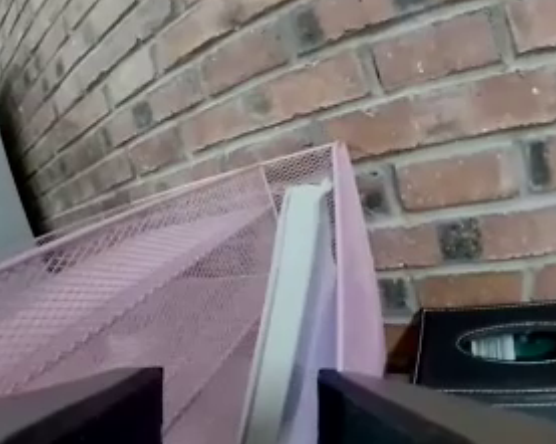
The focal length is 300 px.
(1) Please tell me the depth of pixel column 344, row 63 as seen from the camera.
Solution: 27.0 cm
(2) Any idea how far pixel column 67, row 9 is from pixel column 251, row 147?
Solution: 44.6 cm
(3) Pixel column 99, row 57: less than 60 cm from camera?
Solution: yep
